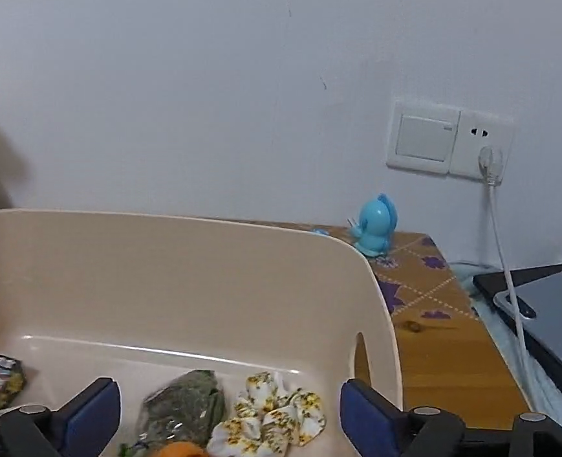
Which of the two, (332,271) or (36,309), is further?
(36,309)

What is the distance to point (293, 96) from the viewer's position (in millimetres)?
571

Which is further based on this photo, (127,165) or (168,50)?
(127,165)

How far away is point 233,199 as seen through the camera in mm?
625

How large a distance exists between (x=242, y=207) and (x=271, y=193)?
4.3cm

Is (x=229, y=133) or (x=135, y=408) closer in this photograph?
(x=135, y=408)

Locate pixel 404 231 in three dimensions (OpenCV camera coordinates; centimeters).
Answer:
(17.1, 0.2, 65.6)

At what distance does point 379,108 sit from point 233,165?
197mm

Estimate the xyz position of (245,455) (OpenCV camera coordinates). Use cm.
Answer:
(-2.0, 13.9, 27.3)

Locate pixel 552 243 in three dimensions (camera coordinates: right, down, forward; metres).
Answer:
(0.431, 0.013, 0.679)

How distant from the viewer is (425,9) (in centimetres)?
52.8

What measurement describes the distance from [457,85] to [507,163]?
0.447ft

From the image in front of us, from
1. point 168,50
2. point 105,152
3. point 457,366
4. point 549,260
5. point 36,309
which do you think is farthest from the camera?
point 549,260

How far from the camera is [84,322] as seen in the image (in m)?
0.363

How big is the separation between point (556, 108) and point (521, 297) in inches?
10.54

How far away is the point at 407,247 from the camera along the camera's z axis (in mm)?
610

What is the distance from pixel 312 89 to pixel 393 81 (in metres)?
0.102

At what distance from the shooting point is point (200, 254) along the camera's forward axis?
34.1 centimetres

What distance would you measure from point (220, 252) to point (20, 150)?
15.82 inches

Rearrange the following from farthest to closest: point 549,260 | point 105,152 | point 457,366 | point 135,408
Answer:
point 549,260 > point 105,152 > point 457,366 > point 135,408

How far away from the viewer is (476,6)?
52.6 centimetres

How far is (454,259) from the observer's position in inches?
26.76

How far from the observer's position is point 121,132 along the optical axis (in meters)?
0.575
